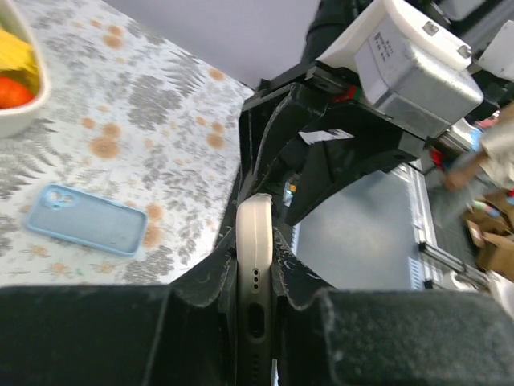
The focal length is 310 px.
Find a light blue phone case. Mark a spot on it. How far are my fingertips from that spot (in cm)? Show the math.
Where the fingertips would meet: pixel (254, 236), depth: about 14.9 cm
Light blue phone case: pixel (84, 229), depth: about 45.0 cm
Ahead = object depth - fingertip depth = 45.0 - 14.9 = 30.1 cm
Right of the fingertips: about -24.9 cm
Down from the fingertips: about 2.9 cm
Straight-line distance = sqrt(ahead^2 + right^2 + down^2) = sqrt(30.1^2 + (-24.9)^2 + 2.9^2) = 39.2 cm
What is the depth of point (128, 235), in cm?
47.6
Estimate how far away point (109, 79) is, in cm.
60.9
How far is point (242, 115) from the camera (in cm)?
25.1
